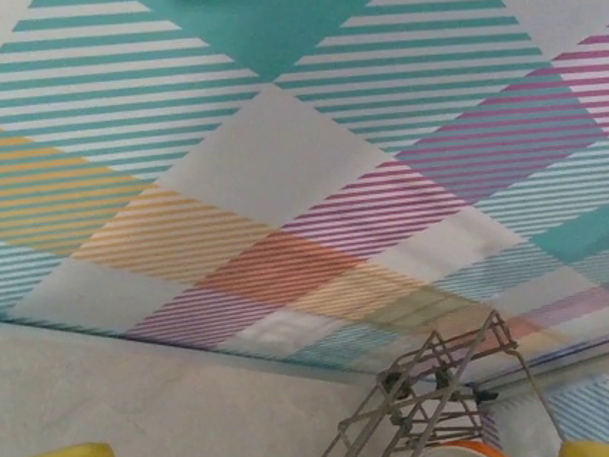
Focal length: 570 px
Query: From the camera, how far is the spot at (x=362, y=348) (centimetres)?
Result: 57.9 centimetres
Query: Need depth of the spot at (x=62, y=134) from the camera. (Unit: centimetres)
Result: 24.7 centimetres
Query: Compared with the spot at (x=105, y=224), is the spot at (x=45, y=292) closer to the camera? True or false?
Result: False
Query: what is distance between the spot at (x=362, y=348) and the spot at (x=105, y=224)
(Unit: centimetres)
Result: 34.0 centimetres
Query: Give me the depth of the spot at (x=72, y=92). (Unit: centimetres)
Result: 22.7 centimetres
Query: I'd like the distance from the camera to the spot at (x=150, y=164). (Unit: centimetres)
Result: 27.4 centimetres
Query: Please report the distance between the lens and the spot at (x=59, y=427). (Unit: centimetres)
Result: 36.3 centimetres
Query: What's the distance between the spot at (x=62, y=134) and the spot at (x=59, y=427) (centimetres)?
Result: 21.2 centimetres
